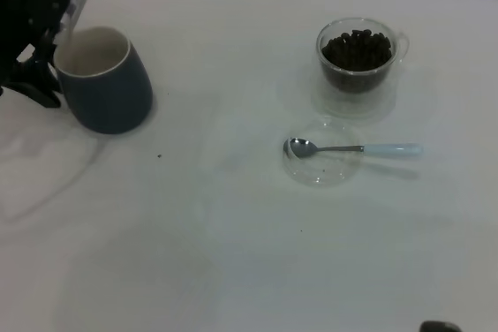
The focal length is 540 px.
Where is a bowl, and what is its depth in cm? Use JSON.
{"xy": [348, 81], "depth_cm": 56.9}
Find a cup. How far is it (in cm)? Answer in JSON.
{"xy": [102, 77], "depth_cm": 53.4}
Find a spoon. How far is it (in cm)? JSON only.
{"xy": [303, 147], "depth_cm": 58.5}
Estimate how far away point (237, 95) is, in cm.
62.9
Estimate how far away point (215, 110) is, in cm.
61.9
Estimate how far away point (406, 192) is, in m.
0.55
